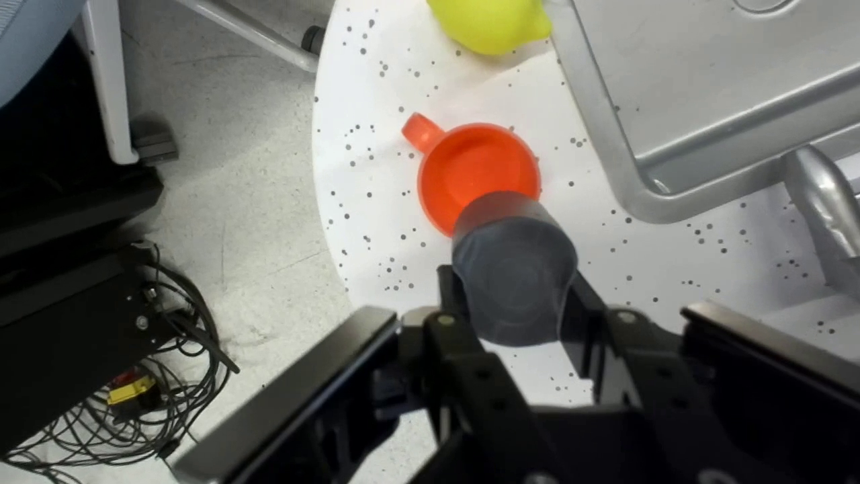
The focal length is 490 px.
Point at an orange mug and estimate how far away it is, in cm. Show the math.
Position in the image: (479, 162)
Endpoints: (417, 180), (519, 137)
Apparent size = √((519 - 417)² + (180 - 137)²) = 111 px
Real size ≈ 5.4 cm
Depth = focal length × real size / apparent size = 490 × 5.4 / 111 = 23.8 cm
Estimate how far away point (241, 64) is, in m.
0.835
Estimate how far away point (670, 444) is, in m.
0.078
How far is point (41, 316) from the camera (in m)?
0.720
